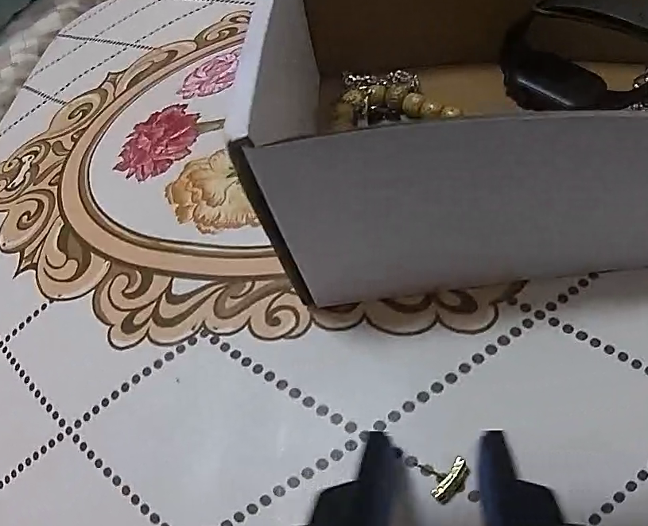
- Please report the distance between the lens and the small gold earring @ (448, 477). In millimetres, please.
- 116 mm or so.
- How far does the camera sit from pixel (161, 210) (millimetres)?
- 191 mm.
- For this image, determine the depth of the white cardboard box @ (508, 207). In millimetres, please.
- Depth: 111 mm.
